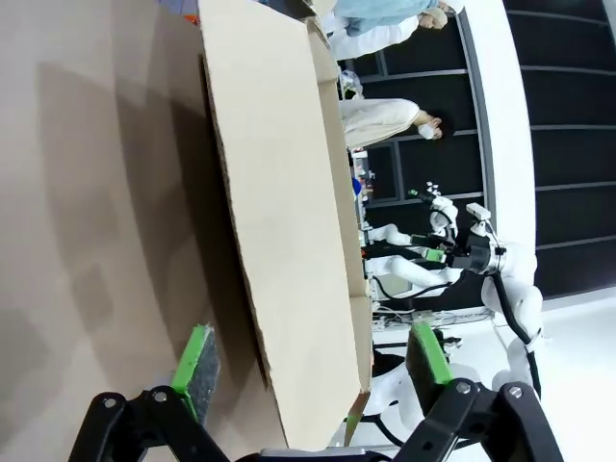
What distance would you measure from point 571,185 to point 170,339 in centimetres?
566.9

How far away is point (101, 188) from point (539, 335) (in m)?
0.905

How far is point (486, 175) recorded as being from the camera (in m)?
4.432

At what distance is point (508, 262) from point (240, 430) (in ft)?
2.324

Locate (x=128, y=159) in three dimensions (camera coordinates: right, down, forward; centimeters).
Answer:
(-11.4, -5.5, 18.8)

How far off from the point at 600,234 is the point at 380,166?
151.70 inches

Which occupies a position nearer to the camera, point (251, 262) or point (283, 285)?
point (251, 262)

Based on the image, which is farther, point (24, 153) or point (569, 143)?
point (569, 143)

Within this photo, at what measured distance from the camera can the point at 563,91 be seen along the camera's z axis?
12.391ft

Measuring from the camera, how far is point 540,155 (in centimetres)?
411.9

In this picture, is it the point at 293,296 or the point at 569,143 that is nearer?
the point at 293,296

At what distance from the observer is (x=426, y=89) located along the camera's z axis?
4.321m

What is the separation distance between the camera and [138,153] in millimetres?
198

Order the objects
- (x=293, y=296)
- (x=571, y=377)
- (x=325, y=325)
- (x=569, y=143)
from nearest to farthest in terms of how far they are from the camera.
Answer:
(x=293, y=296) → (x=325, y=325) → (x=571, y=377) → (x=569, y=143)

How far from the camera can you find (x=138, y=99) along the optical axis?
0.649ft

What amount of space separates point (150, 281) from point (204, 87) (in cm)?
20.1

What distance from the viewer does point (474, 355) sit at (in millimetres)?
4295

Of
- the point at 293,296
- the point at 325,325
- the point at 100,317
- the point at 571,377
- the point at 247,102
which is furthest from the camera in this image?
the point at 571,377

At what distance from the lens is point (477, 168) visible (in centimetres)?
453.8

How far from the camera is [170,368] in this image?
0.204m

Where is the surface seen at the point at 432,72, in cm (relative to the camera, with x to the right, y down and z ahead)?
(163.1, -243.7, 421.1)

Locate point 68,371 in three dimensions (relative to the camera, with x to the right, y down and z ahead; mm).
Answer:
(-112, 56, 124)

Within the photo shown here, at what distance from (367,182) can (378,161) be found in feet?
1.211
